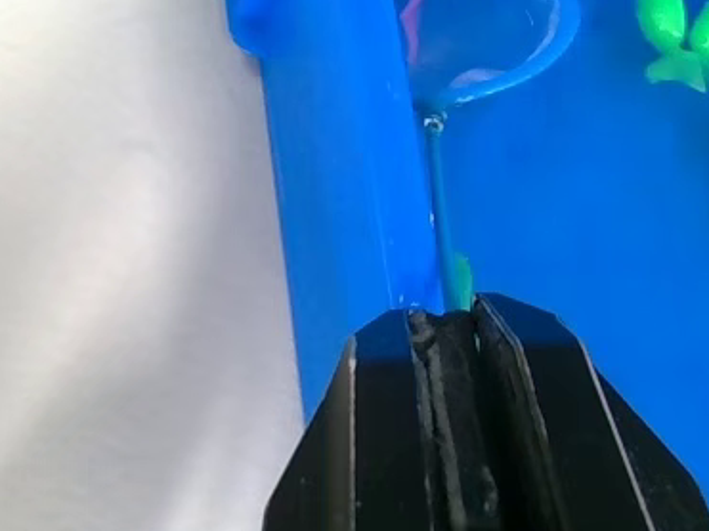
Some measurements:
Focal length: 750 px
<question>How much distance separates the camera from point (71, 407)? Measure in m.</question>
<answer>Maybe 0.154m.</answer>
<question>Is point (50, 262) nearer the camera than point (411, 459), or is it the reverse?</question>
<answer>Looks like point (411, 459).</answer>
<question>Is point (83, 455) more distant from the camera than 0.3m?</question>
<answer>No</answer>
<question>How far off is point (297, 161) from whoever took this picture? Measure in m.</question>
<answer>The depth is 0.165m.</answer>
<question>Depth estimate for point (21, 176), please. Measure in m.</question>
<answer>Around 0.166m.</answer>
